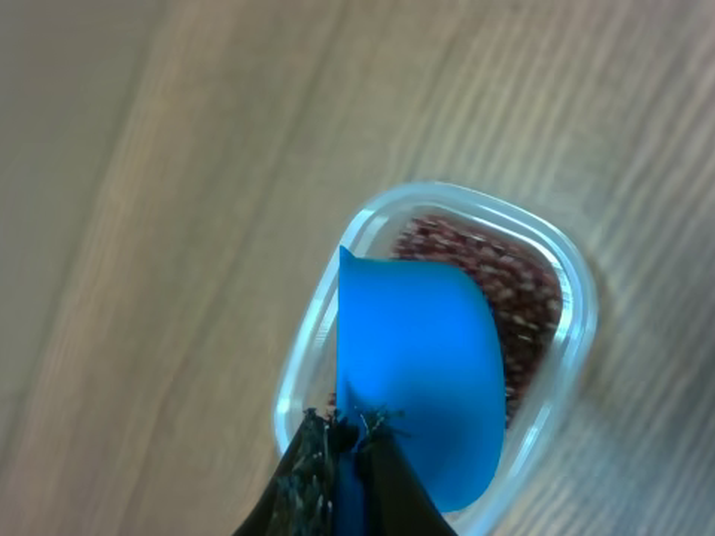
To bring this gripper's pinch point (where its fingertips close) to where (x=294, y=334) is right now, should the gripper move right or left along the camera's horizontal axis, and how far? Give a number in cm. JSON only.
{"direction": "left", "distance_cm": 4.2}

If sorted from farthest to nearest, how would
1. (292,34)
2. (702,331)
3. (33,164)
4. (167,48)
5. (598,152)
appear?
1. (167,48)
2. (33,164)
3. (292,34)
4. (598,152)
5. (702,331)

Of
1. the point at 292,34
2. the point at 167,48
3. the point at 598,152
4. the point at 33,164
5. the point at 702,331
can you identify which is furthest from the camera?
the point at 167,48

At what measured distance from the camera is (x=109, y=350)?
39.8 cm

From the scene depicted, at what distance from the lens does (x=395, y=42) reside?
306 millimetres

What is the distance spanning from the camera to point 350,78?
318 mm

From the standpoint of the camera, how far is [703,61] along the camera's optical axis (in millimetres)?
234

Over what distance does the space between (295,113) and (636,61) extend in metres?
0.207

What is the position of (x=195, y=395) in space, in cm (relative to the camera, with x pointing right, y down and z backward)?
(-11.9, 9.4, -35.7)

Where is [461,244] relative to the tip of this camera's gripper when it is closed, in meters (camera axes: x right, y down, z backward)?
(0.051, -0.046, -0.143)

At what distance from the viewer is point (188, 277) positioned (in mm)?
366

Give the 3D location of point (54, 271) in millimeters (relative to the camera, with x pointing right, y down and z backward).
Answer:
(-263, 3, -418)

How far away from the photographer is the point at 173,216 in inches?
14.84

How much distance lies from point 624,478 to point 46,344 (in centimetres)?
45.7

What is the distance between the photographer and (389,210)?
22.7 centimetres

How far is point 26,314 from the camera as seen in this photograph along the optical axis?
1.356 ft

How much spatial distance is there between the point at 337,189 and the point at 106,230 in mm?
220

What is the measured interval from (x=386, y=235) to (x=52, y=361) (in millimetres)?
356

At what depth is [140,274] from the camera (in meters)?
0.388

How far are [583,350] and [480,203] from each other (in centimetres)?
7.3

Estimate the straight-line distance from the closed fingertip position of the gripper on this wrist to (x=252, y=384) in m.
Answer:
0.256

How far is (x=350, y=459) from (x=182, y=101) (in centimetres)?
37.1

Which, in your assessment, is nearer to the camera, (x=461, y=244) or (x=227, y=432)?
(x=461, y=244)

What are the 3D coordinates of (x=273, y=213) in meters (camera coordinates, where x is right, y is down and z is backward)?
(-0.058, -0.038, -0.338)

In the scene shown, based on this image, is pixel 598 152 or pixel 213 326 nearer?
pixel 598 152

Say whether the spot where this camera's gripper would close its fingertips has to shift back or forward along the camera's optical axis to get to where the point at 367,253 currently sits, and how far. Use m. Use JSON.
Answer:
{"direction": "forward", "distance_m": 0.141}

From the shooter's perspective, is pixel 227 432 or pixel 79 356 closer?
pixel 227 432
